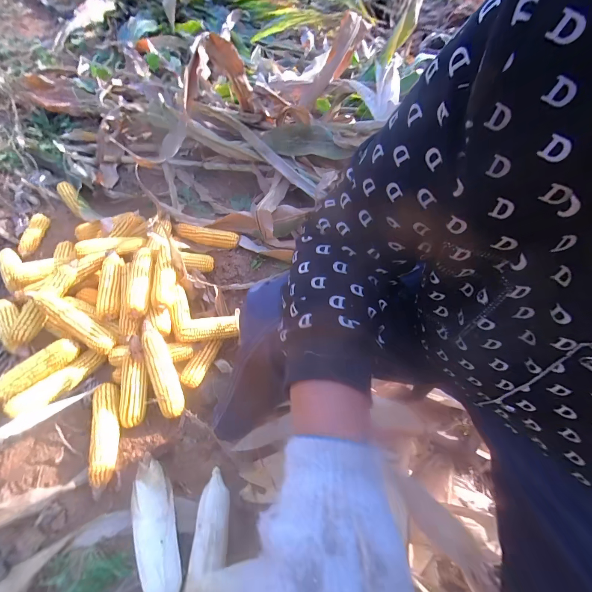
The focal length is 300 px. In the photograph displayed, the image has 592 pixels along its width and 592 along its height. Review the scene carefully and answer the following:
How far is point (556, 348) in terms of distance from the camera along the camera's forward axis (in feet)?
0.700

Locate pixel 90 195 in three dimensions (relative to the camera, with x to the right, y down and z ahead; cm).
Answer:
(-76.1, -37.3, 105.2)

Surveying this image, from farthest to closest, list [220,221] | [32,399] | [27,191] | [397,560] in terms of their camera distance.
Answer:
[27,191], [220,221], [32,399], [397,560]

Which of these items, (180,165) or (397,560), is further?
(180,165)

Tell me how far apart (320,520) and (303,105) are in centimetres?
111.1

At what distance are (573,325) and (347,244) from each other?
6.41 inches

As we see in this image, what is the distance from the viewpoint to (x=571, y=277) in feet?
0.606

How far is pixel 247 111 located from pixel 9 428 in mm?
1109

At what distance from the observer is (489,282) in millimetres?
227

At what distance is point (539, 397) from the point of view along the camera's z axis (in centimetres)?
25.1

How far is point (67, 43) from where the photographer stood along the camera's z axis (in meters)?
1.753

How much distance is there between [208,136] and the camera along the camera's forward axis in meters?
1.003

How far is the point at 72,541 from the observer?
52.2 centimetres

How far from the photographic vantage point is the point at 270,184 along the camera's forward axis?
0.985m

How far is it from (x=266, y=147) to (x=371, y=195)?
34.62 inches

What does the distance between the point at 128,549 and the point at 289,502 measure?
58.5 centimetres

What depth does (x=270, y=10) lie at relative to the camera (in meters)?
1.728

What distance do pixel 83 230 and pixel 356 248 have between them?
92.5cm

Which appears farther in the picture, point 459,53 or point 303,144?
point 303,144

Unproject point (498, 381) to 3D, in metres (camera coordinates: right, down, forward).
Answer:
(0.179, 0.075, 0.272)

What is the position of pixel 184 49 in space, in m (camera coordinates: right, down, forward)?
(-0.582, -1.276, 1.479)

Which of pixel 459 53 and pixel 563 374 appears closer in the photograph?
pixel 459 53

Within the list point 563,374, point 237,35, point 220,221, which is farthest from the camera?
point 237,35
